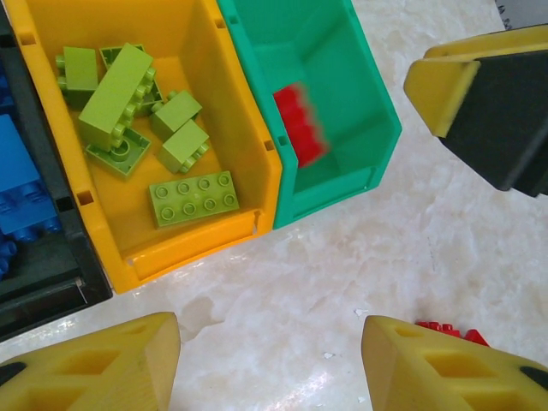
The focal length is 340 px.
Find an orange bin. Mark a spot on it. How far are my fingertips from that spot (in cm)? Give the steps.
Where the fingertips would meet: pixel (271, 331), depth ≈ 9.4 cm
Orange bin: pixel (183, 33), depth ≈ 25.8 cm
Forward = object depth - fingertip depth = 25.8 - 9.4 = 16.4 cm
Right of the fingertips ≈ -6.6 cm
Down from the fingertips ≈ -16.9 cm
Straight-line distance = √(forward² + right² + down²) = √(16.4² + (-6.6)² + (-16.9)²) = 24.5 cm
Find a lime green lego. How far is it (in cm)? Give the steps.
Pixel: (197, 197)
Edge pixels: (152, 207), (232, 188)
Span in the image = √((232 - 152)² + (207 - 188)²) = 82 px
Actual span ≈ 6.2 cm
Depth = focal length × actual span / span in the image = 340 × 6.2 / 82 = 25.7 cm
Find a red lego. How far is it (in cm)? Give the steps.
Pixel: (303, 132)
Edge pixels: (287, 87), (314, 161)
Span in the image = √((314 - 287)² + (161 - 87)²) = 79 px
Actual span ≈ 6.7 cm
Depth = focal length × actual span / span in the image = 340 × 6.7 / 79 = 28.8 cm
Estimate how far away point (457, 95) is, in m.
0.14
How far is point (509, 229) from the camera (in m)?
0.44
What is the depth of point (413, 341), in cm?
7.4
